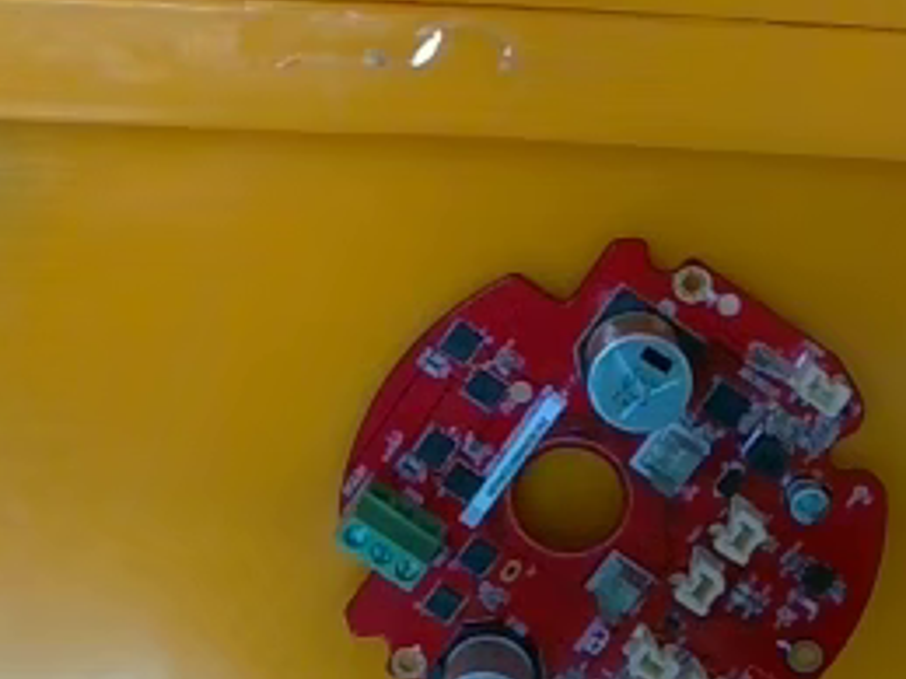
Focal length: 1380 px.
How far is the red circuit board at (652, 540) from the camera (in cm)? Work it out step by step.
Actual span ≈ 9.1 cm
Opposite edges: (399, 362), (828, 664)
Apparent span = √((828 - 399)² + (664 - 362)²) = 525 px
Depth = focal length × actual span / apparent span = 1380 × 9.1 / 525 = 23.9 cm
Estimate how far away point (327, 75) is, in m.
0.16
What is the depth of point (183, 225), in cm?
22.6
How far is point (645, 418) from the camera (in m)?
0.21
